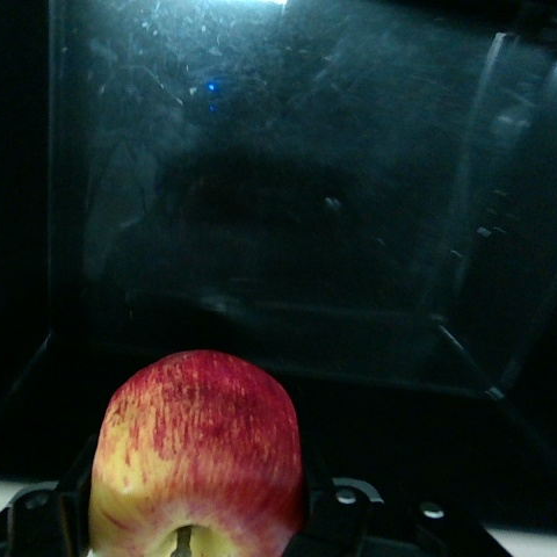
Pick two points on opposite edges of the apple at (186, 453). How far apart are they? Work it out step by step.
Physical size ~ 5.9 cm
Opposite edges: (95, 453), (299, 453)
Size in pixels = 299 - 95 = 204 px
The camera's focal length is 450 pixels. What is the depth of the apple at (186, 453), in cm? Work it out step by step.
Depth = focal length * physical size / size in pixels = 450 * 5.9 / 204 = 13.0 cm
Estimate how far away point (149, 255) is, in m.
0.250
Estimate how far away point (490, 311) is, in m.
0.269
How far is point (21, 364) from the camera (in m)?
0.241
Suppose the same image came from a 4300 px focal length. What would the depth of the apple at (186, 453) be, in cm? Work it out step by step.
Depth = focal length * physical size / size in pixels = 4300 * 5.9 / 204 = 124.4 cm
